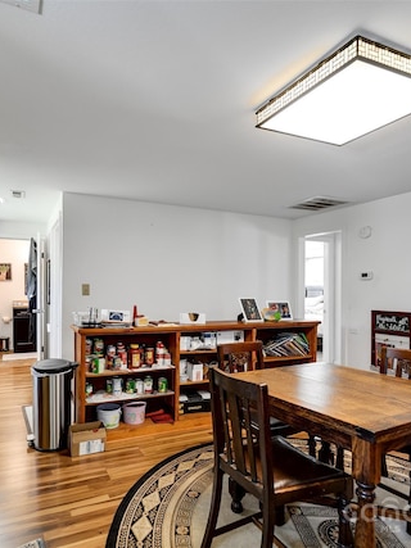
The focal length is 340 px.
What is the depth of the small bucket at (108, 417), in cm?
302.3
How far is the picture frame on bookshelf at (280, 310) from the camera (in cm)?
381.8
